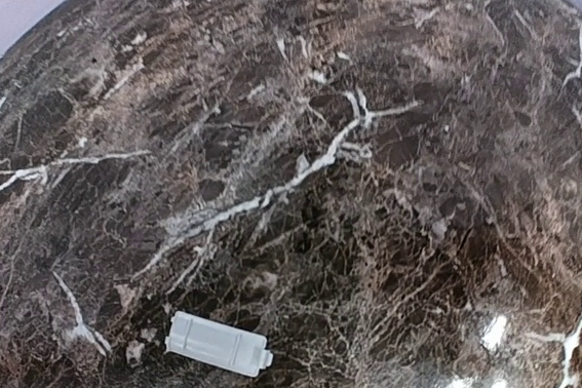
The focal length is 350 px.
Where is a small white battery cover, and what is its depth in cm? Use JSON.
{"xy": [219, 344], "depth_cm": 19.0}
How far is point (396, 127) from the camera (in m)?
0.226
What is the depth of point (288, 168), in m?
0.219
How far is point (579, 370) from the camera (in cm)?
18.2
